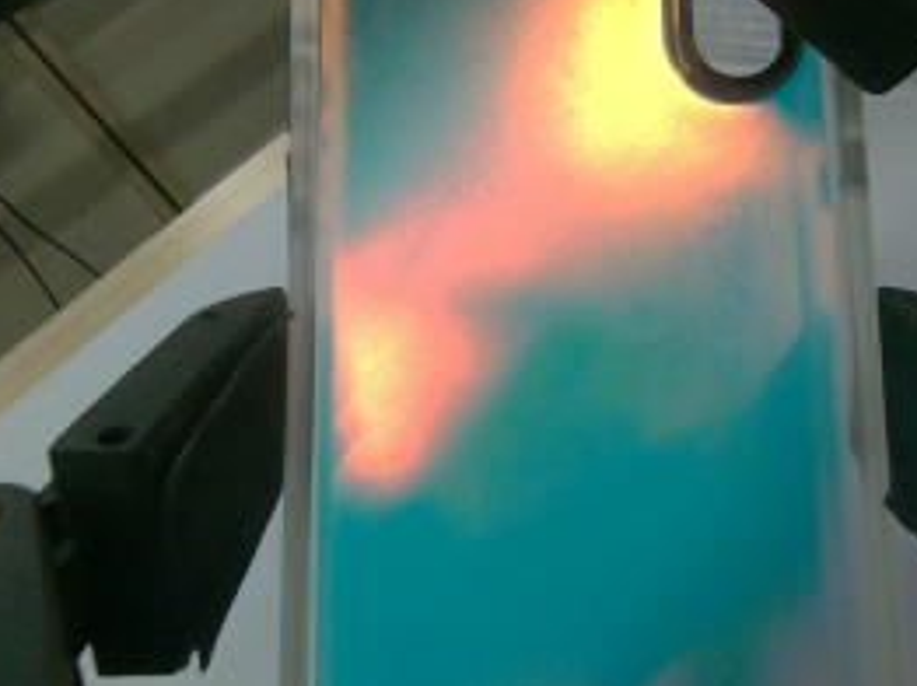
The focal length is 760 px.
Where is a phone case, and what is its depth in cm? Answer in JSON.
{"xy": [568, 498], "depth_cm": 9.2}
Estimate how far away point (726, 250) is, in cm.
9.4
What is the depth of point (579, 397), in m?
0.09
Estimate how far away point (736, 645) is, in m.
0.09
